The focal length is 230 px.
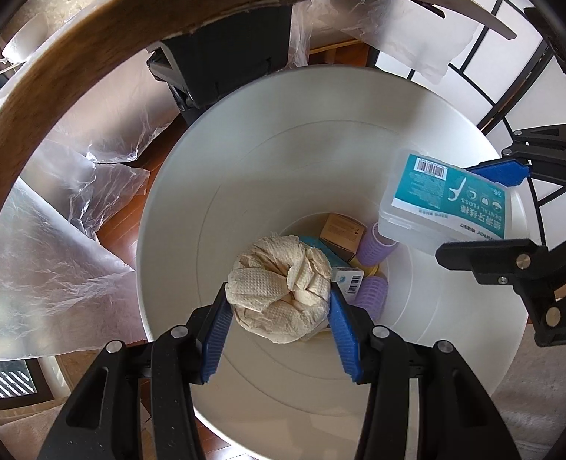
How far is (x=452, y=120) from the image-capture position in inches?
4.36

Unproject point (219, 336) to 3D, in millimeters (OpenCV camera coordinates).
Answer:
(-26, 44, 85)

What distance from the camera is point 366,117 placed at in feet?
0.427

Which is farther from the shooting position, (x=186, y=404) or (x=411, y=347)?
(x=411, y=347)

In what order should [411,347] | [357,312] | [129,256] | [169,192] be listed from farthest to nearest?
[129,256] → [169,192] → [357,312] → [411,347]

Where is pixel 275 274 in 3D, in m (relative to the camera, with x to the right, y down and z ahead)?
(-0.003, 0.021, 0.105)

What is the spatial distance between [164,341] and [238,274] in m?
0.048

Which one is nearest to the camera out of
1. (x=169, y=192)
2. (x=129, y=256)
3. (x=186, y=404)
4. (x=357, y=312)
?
(x=186, y=404)

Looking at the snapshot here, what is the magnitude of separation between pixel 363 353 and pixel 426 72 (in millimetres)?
421

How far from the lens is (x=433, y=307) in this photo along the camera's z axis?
0.181m

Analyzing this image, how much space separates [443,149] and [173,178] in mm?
179

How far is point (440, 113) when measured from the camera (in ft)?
0.367

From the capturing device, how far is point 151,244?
0.357 ft

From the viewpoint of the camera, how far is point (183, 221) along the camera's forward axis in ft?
0.404

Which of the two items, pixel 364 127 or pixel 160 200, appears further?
pixel 364 127

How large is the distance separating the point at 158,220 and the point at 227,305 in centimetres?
5.9

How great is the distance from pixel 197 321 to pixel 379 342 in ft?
0.227

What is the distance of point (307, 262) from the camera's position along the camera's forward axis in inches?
4.23

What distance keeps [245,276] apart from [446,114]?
164 mm

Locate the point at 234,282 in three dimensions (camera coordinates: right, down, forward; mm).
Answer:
(-22, 24, 101)

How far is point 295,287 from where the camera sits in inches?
3.98

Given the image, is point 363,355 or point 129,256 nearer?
point 363,355

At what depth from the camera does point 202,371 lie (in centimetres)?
6.1
